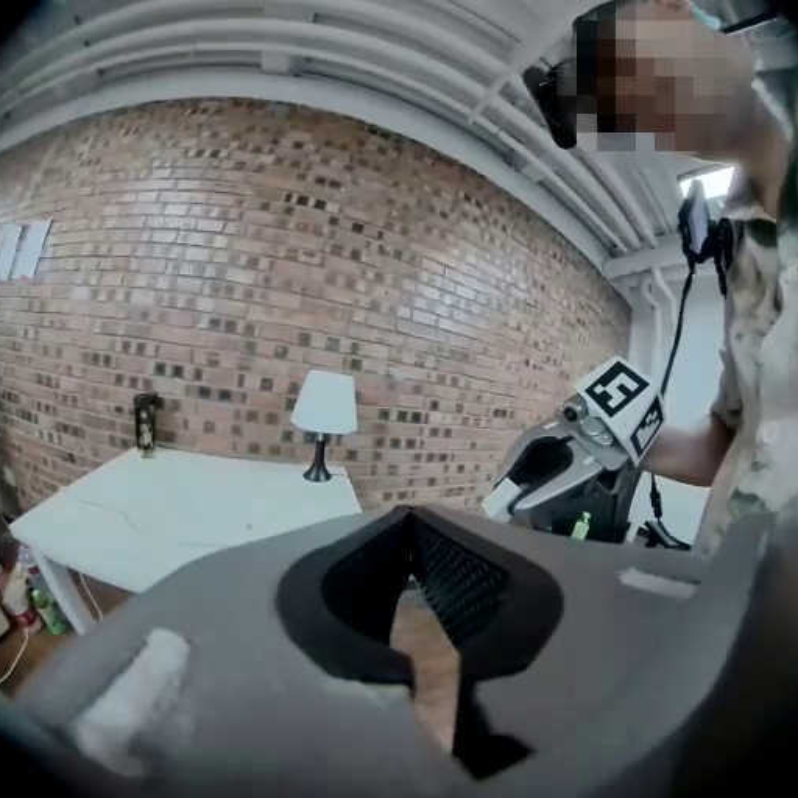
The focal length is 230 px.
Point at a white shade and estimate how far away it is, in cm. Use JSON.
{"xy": [328, 406], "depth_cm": 66.2}
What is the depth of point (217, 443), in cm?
68.4
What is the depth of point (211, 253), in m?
0.59
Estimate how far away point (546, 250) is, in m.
1.13
